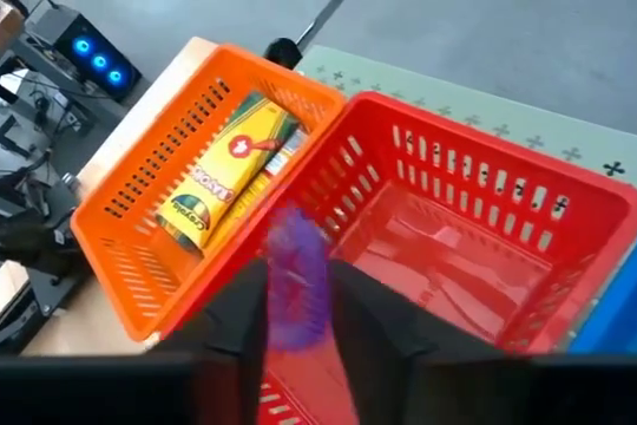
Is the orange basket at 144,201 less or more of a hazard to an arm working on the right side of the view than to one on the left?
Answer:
Less.
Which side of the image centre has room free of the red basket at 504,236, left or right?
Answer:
Left.
